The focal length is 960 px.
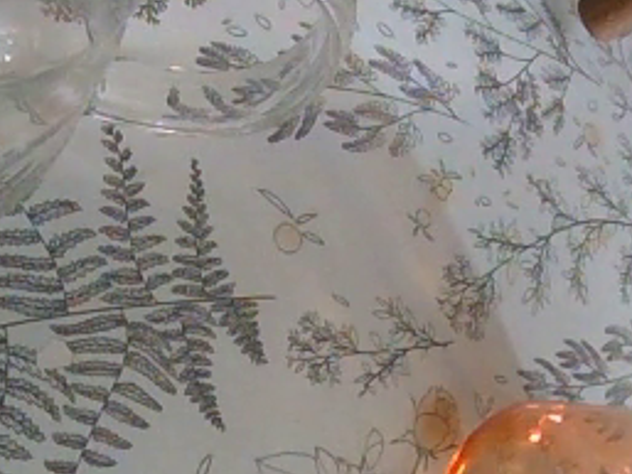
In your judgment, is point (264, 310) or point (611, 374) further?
point (611, 374)

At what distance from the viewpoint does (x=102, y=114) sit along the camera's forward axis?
0.696ft

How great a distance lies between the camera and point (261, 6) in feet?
0.829

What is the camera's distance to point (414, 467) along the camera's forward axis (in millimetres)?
247

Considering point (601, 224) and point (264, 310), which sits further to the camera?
point (601, 224)

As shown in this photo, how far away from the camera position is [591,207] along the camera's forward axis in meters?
0.337

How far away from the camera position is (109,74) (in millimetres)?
216

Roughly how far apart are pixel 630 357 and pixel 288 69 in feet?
0.542

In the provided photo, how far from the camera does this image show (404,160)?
0.275 m

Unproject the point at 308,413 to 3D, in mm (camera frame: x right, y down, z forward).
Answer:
(-1, 42, 228)

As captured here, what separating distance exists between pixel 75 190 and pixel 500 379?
13.8 centimetres

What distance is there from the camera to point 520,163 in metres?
0.314

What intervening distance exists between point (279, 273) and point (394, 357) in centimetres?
4.2

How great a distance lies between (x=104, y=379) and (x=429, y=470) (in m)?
0.095

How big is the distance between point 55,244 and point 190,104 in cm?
5.1

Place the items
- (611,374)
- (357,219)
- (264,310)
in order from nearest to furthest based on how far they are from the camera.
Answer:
1. (264,310)
2. (357,219)
3. (611,374)

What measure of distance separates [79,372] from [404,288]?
0.323ft

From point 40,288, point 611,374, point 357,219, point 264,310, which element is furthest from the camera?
point 611,374

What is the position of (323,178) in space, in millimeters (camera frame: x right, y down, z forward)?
(2, -15, 251)

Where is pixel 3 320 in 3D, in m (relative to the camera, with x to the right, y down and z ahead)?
(-0.058, 0.016, 0.186)

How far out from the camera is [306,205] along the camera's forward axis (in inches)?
9.66

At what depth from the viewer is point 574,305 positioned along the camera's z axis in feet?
1.030
